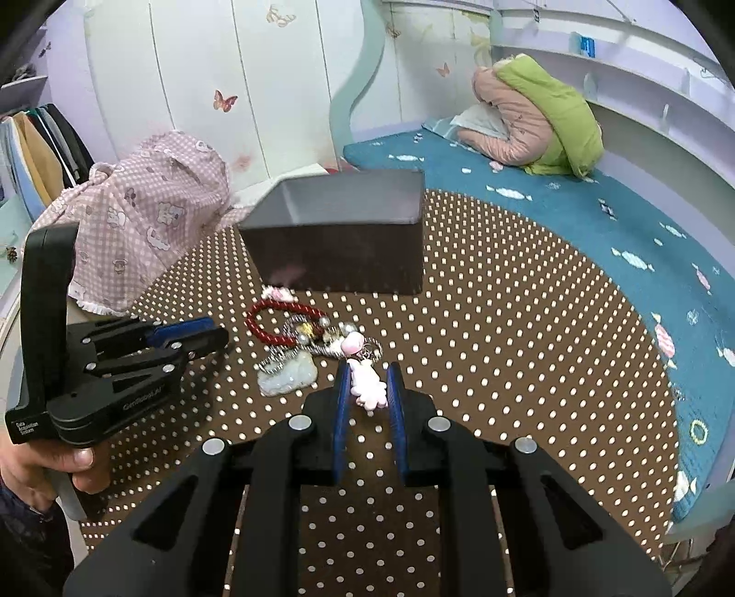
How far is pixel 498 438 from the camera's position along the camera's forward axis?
0.449 ft

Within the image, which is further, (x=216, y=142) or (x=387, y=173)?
(x=216, y=142)

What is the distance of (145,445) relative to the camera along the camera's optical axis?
0.148 meters

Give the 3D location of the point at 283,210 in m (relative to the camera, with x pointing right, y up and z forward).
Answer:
(-0.084, 0.089, 0.266)

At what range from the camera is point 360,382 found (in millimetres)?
122

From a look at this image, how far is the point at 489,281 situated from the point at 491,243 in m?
0.056

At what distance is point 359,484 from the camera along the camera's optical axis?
5.19 inches

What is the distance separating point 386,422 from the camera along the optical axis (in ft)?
0.512

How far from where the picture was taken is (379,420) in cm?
15.7

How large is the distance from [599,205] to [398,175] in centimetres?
106.6

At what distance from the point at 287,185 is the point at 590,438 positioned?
0.331 metres

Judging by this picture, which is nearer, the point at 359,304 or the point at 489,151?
the point at 359,304

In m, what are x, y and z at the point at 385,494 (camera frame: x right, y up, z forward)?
(0.010, -0.105, 0.125)

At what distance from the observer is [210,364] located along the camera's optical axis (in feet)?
0.653

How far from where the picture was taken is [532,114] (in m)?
0.828

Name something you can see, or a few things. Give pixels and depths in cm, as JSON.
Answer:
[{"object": "pink charm", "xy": [367, 388], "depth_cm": 12.1}, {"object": "blue bed", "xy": [573, 215], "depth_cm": 74.9}, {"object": "box", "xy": [340, 234], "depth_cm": 19.1}]

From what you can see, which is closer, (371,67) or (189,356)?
(189,356)

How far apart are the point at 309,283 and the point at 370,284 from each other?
5.2cm
